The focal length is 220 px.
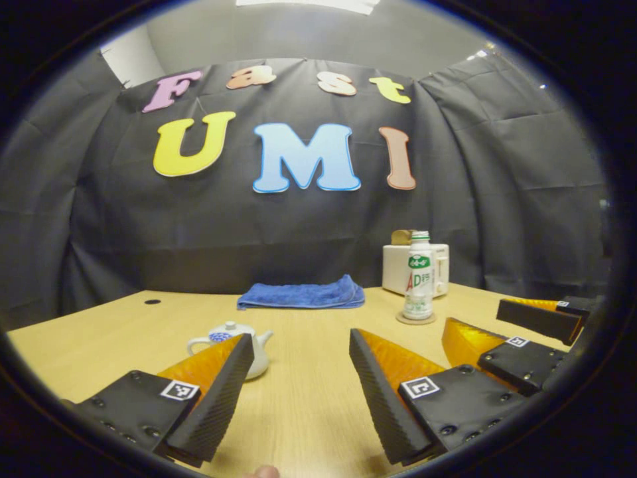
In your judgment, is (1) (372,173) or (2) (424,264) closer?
(2) (424,264)

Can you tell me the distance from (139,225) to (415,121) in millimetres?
1298

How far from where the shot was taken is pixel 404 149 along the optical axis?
2.520ft

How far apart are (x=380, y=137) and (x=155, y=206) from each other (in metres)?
0.93

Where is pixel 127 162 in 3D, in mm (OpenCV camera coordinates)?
(-793, -384, 564)

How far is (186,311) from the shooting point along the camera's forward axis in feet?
1.49

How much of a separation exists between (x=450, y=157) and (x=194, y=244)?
45.12 inches

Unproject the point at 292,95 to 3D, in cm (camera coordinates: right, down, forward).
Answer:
(-8.8, -70.9, 71.4)

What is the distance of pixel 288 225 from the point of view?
0.68 m

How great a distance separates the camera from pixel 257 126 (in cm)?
68.3

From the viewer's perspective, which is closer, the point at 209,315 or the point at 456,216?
the point at 209,315

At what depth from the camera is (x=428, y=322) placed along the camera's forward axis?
1.185ft

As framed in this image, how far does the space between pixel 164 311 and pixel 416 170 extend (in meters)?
1.05

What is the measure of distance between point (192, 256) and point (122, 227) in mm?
361

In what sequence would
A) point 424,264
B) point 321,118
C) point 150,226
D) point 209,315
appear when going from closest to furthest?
point 424,264 → point 209,315 → point 150,226 → point 321,118

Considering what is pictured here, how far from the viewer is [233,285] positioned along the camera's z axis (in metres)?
0.65

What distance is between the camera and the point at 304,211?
2.257ft

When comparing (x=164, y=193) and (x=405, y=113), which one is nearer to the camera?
(x=164, y=193)

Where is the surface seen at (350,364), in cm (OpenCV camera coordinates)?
(5.1, 20.3, 25.2)

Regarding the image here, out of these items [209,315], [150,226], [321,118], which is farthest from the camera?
[321,118]

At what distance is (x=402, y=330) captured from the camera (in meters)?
0.35

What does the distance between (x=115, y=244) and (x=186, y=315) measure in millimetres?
524

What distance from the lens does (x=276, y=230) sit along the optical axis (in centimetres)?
67.1
